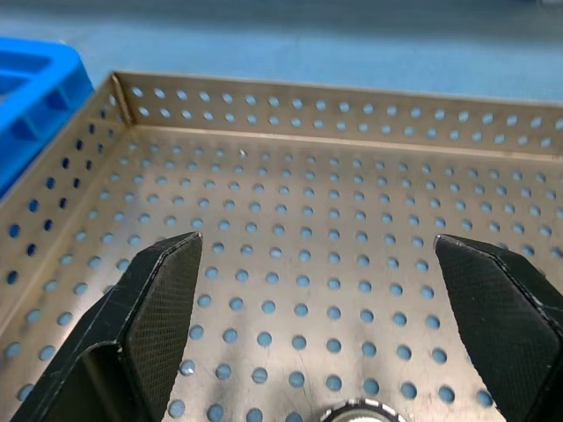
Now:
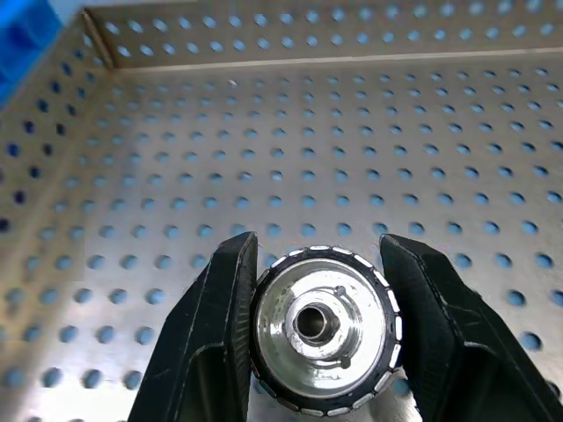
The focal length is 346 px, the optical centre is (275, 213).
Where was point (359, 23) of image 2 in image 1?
[362, 115]
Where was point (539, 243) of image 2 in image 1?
hidden
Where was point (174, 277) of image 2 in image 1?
hidden
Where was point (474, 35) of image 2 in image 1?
[461, 137]
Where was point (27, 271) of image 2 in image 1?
[25, 321]
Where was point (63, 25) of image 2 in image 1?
[94, 90]
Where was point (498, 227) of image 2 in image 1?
hidden
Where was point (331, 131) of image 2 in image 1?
[328, 212]
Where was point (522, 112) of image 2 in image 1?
[499, 213]
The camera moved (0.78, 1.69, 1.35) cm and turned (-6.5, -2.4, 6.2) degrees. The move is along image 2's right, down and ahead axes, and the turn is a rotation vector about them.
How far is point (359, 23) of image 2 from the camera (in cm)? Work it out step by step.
Same point in image 1: (362, 115)
Lens distortion: small
Without the rotation = (362, 115) rotated by (6.5, 2.4, -6.2) degrees = (368, 59)
Parallax in y = 59 - 23 = 36 px
Pixels from centre = 59 - 213 = -154 px
Depth = (focal length × move down - pixels from centre × move ahead) / parallax = (346 × 1.69 - (-154) × 1.35) / 36 = (584.74 - (-207.9)) / 36 = 792.64 / 36 = 22.0 cm
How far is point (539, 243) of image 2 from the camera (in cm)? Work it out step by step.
Same point in image 1: hidden, so can't triangulate
Depth by eye ≈ 14.0 cm
